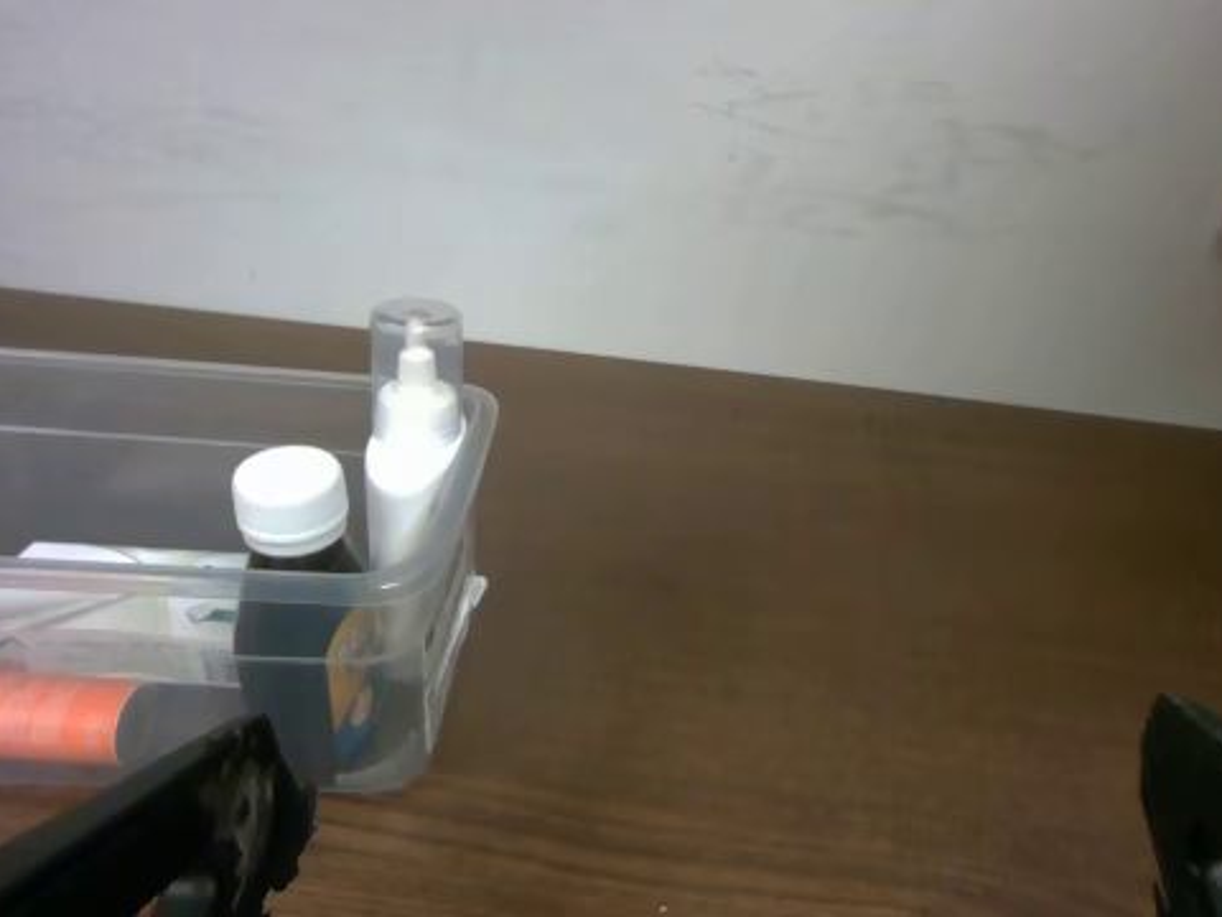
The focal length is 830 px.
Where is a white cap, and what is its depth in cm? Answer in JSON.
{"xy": [288, 487], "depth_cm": 23.7}
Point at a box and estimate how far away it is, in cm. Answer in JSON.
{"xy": [39, 447], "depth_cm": 35.2}
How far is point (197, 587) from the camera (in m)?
0.23
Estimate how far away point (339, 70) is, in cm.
56.4
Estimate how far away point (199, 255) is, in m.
0.63
